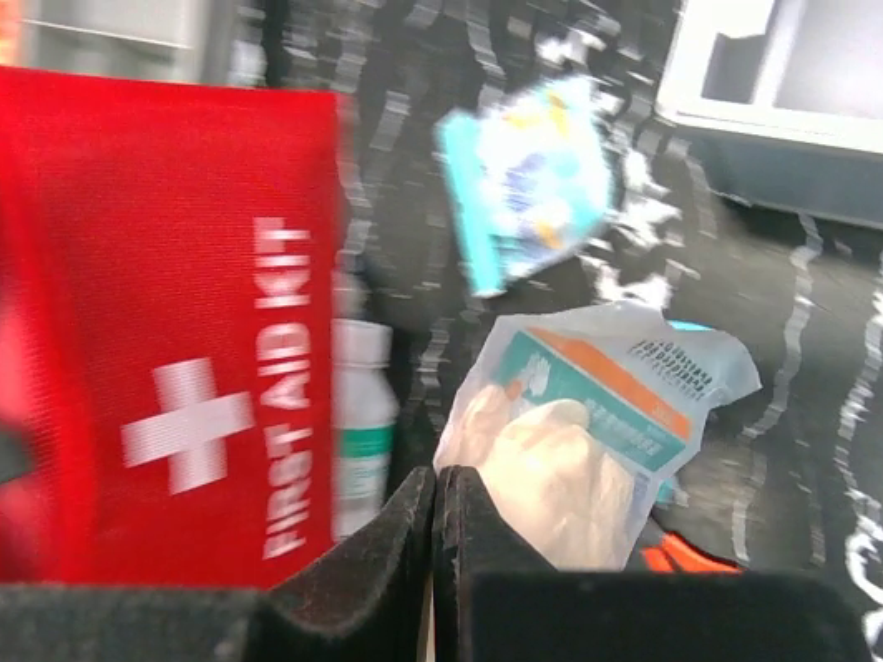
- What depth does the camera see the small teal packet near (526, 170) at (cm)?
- 27.7 cm
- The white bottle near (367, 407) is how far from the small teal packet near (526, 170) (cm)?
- 12.6 cm
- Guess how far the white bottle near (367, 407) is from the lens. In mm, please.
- 302 mm
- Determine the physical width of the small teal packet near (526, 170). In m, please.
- 0.070 m
